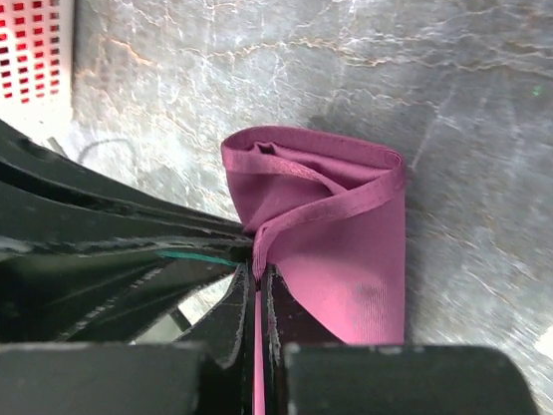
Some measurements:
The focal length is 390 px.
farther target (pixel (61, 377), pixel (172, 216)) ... pixel (172, 216)
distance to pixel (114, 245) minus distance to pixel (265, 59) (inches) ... -3.2
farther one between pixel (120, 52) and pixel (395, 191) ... pixel (120, 52)
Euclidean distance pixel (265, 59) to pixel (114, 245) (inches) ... 4.7
